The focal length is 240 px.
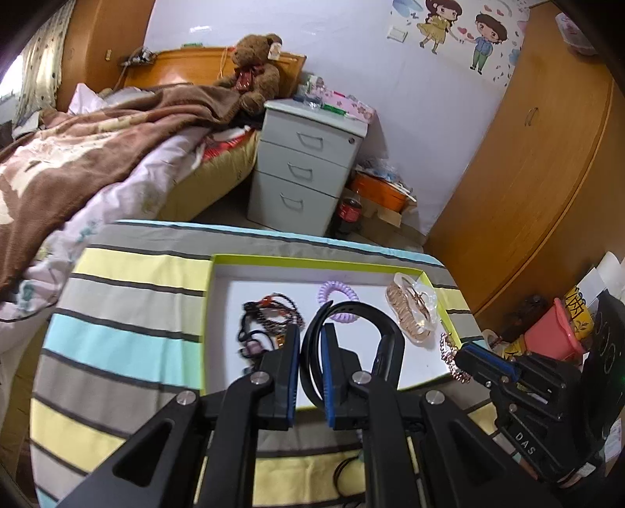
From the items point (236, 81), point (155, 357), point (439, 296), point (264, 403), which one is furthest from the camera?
point (236, 81)

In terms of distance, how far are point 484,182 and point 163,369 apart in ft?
4.152

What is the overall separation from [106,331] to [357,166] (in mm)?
1278

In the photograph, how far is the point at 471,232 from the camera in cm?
89.0

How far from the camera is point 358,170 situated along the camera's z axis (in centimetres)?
115.2

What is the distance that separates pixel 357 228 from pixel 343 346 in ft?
3.601

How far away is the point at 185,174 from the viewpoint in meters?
0.607

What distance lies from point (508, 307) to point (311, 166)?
3.057 ft

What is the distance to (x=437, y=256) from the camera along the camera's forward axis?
1.188 meters

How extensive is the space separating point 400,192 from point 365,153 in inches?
12.27

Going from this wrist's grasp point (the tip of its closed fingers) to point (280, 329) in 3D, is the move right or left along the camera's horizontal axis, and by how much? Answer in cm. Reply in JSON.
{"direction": "left", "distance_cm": 2.7}

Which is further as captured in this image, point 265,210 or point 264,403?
point 265,210

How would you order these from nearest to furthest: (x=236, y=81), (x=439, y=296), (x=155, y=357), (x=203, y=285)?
(x=155, y=357), (x=203, y=285), (x=439, y=296), (x=236, y=81)

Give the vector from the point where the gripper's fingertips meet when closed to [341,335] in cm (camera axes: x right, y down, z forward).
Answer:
(3.5, 3.6, 11.6)

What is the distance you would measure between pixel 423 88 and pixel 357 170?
621mm

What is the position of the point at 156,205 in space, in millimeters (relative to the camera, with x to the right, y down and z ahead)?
(-366, -151, 478)

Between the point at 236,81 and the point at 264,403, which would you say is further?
the point at 236,81

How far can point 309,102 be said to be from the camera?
88.4 cm

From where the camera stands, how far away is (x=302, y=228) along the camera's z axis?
43.69 inches

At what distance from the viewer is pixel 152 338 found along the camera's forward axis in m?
0.183

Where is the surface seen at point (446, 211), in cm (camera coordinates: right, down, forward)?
(80.8, -33.7, 122.3)

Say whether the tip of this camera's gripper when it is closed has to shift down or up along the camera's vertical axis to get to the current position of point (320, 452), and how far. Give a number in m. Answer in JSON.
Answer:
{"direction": "down", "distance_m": 0.119}

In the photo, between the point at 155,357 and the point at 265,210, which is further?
the point at 265,210

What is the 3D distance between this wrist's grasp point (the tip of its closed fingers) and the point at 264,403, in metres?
0.062

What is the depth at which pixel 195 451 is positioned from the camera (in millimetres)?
51

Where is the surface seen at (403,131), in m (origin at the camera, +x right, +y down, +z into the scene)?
(0.516, -0.750, 1.085)

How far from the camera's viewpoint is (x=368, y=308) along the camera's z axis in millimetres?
132
